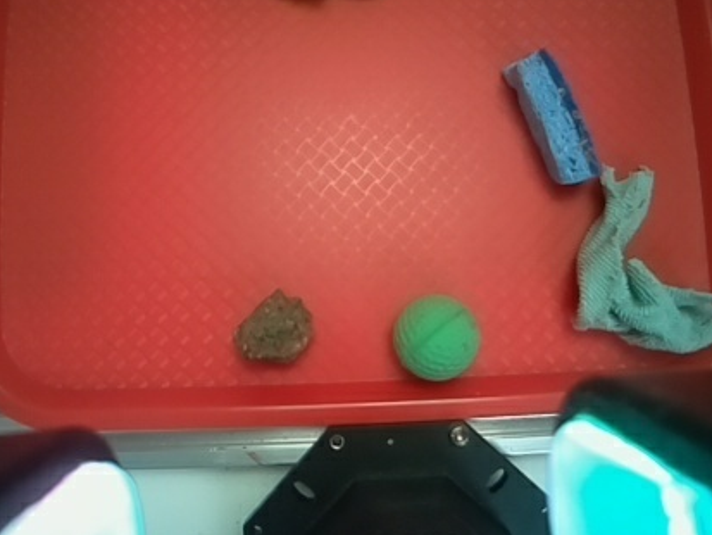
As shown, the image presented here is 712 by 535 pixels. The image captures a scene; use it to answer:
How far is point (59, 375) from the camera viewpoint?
287 mm

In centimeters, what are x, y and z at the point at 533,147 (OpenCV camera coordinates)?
(9.4, -6.3, 29.8)

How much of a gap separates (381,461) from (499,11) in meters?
0.242

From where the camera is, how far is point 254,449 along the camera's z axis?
0.293 m

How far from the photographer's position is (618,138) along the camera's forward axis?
298 mm

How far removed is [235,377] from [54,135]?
0.526 feet

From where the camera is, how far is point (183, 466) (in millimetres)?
293

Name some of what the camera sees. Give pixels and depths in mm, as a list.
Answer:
- blue sponge (555, 118): 274 mm
- blue cloth (630, 273): 282 mm
- green ball (435, 337): 265 mm
- red tray (174, 185): 295 mm

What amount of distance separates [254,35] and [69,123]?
0.109 meters

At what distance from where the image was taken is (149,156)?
11.63 inches

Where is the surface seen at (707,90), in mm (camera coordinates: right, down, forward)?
(186, -94, 292)

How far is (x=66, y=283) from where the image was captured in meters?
0.290

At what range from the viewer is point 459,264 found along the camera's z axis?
0.969 ft

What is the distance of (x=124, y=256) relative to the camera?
0.957 ft

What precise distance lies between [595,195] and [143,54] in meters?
0.251
